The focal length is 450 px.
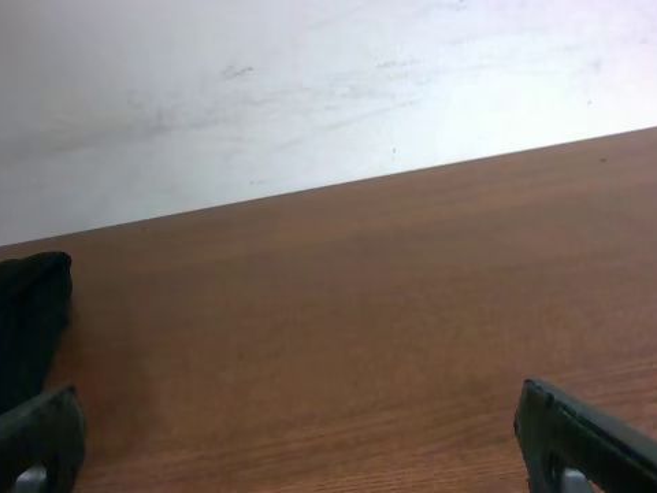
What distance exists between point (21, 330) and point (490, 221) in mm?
460

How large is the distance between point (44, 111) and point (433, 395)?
22.19 inches

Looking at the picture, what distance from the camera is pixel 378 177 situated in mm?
631

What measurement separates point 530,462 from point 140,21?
579 millimetres

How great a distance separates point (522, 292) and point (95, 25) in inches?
21.34

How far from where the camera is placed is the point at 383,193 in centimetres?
58.5

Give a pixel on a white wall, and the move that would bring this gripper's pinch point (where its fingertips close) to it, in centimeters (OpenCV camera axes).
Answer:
[274, 95], offset (-6.4, -22.7, 47.0)

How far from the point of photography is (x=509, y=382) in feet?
1.001

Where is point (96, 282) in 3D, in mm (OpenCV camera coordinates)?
(-269, 42, 499)

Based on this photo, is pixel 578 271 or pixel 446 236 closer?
pixel 578 271

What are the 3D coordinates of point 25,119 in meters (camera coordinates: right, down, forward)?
(-0.389, -0.163, 0.546)

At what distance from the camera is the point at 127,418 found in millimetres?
322

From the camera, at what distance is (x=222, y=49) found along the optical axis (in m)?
0.532

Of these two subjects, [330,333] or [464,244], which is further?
[464,244]

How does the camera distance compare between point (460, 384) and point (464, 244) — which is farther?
point (464, 244)

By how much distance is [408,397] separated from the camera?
305mm

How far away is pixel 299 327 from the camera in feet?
1.259

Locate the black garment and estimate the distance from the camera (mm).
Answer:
(8, 322), 349 mm

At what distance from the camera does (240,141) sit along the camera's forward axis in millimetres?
590
